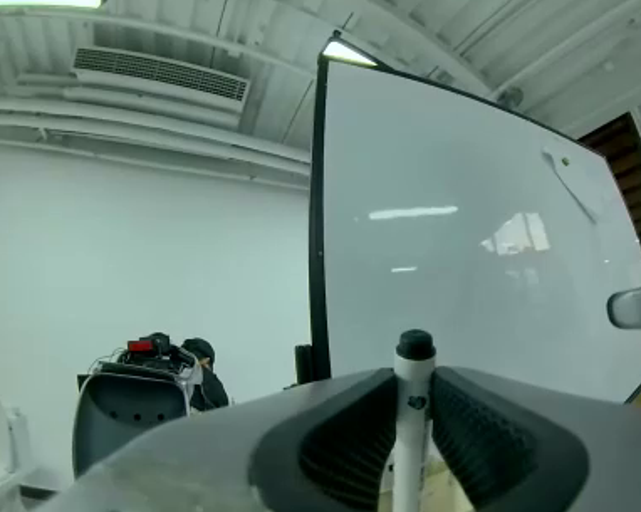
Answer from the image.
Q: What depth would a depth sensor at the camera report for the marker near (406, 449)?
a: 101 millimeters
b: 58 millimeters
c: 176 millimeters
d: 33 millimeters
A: a
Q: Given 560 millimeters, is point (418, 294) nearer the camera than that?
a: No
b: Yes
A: b
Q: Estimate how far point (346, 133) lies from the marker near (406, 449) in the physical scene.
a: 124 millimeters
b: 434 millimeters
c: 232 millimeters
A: b
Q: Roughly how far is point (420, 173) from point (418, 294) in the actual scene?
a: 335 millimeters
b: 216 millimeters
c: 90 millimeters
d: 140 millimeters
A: b
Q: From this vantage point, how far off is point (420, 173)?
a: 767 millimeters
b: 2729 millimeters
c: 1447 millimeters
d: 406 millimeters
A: d
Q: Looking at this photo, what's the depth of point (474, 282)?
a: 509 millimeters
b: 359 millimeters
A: b
